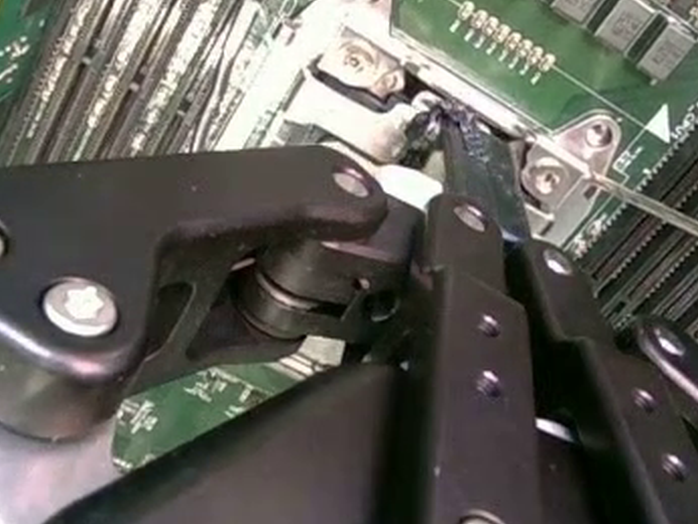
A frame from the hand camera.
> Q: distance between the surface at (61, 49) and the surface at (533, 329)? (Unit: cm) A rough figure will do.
Close to 11 centimetres.
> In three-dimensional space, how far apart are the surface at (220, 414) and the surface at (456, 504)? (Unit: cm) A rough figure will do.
Close to 15 centimetres.
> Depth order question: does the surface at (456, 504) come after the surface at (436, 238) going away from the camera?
no
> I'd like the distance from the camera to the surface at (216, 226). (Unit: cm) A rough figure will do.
Its depth is about 9 centimetres.
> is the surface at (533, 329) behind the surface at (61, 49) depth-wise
no
